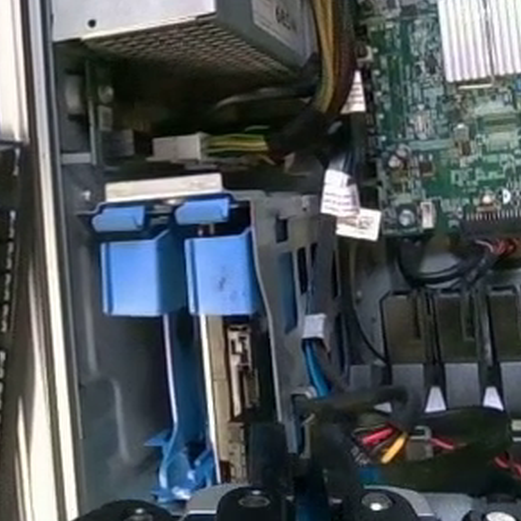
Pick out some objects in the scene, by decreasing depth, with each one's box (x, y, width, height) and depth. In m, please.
- blue drive bracket: [147, 313, 68, 190], 0.256 m
- blue drive bracket: [91, 204, 95, 113], 0.242 m
- blue drive bracket: [184, 227, 79, 90], 0.233 m
- blue drive bracket: [174, 197, 57, 29], 0.230 m

